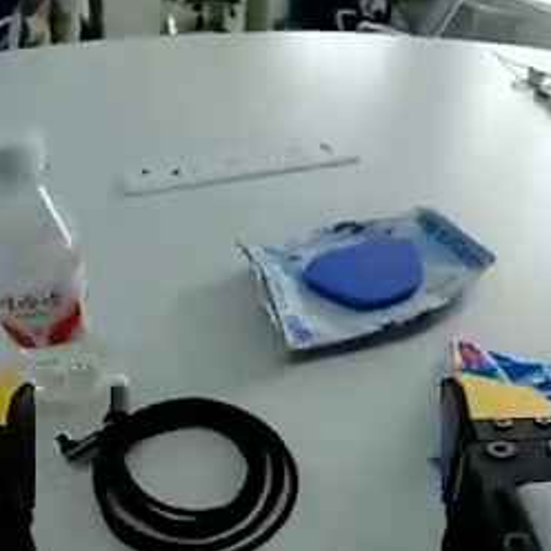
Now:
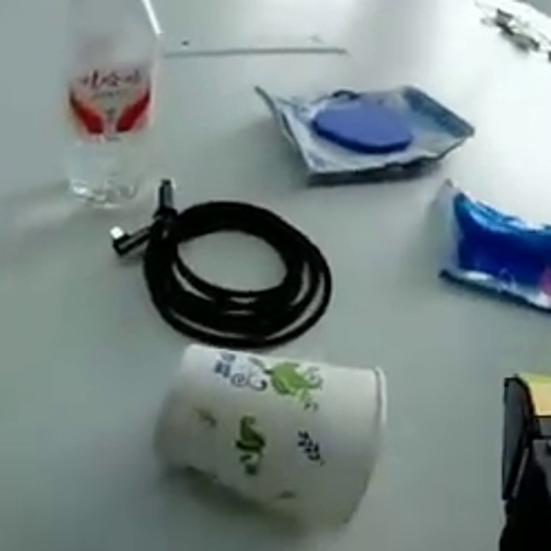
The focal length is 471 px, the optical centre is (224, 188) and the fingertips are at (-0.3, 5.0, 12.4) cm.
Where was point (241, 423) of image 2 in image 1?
out of view
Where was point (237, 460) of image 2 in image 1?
out of view
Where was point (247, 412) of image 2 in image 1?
out of view
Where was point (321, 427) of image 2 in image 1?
out of view
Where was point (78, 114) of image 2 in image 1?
[9, 331]
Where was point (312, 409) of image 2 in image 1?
out of view
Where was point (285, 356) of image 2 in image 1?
out of view
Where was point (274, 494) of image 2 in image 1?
out of view
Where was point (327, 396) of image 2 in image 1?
out of view
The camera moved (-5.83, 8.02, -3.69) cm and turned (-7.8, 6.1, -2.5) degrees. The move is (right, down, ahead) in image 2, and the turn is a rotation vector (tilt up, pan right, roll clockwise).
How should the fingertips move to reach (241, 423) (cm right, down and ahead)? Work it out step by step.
In image 1: out of view, so can't triangulate
Depth by eye ≈ 15.9 cm
Right of the camera ≈ 0.6 cm
Down from the camera ≈ 8.7 cm
From the fingertips = (right, down, depth) − fingertips = (0.6, 8.7, 15.9) − (-0.3, 5.0, 12.4) = (0.9, 3.7, 3.5) cm
Between the fingers? no
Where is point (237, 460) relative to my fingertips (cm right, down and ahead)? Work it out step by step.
In image 1: out of view, so can't triangulate
Depth by eye ≈ 15.4 cm
Right of the camera ≈ 0.5 cm
Down from the camera ≈ 10.1 cm
From the fingertips = (right, down, depth) − fingertips = (0.5, 10.1, 15.4) − (-0.3, 5.0, 12.4) = (0.8, 5.1, 3.0) cm
Between the fingers? no
